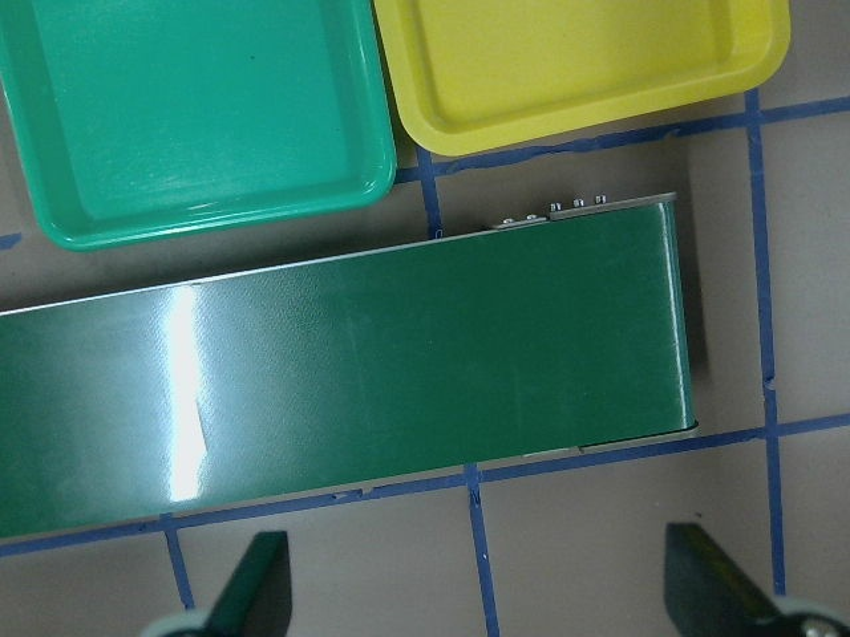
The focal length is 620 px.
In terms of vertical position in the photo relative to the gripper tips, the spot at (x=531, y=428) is further up.
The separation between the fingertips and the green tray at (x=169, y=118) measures 39 cm.
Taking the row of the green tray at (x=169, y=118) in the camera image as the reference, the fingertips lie below it.
